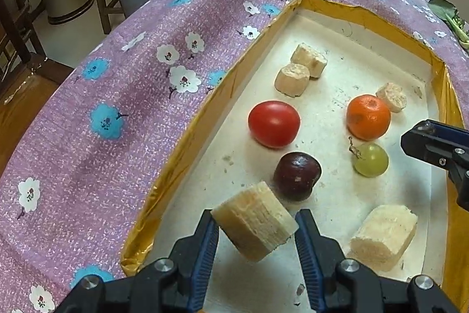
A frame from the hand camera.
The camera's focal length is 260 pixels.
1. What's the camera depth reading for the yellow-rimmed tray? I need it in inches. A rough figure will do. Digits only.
5
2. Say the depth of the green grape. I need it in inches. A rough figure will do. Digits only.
6
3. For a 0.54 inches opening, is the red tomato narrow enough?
No.
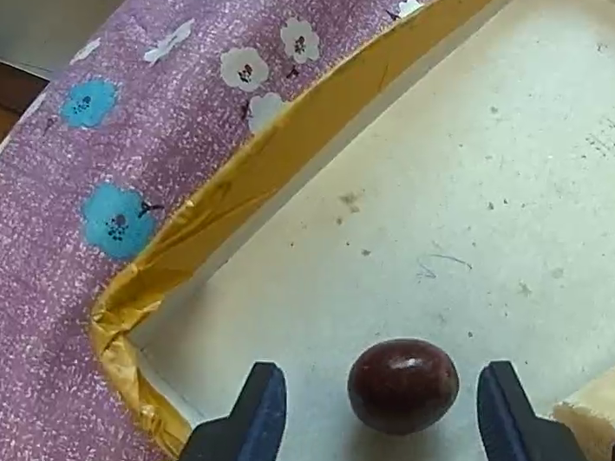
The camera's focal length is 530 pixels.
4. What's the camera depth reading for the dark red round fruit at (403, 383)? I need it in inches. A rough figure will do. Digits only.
5
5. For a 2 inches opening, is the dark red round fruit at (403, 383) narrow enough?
Yes.
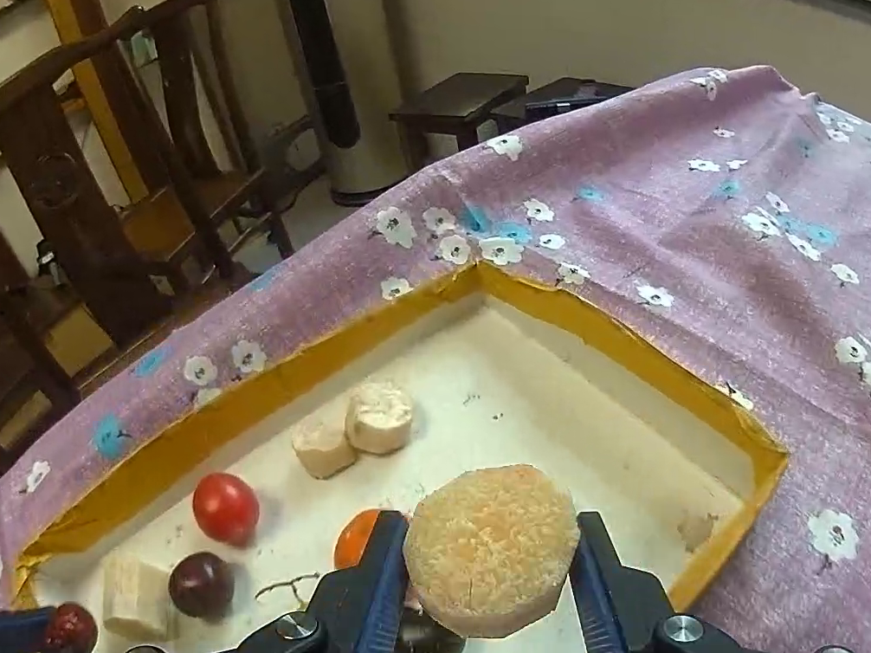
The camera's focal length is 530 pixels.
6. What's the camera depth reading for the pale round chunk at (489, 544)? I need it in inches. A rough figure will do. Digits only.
4
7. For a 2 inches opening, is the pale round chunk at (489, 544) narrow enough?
Yes.
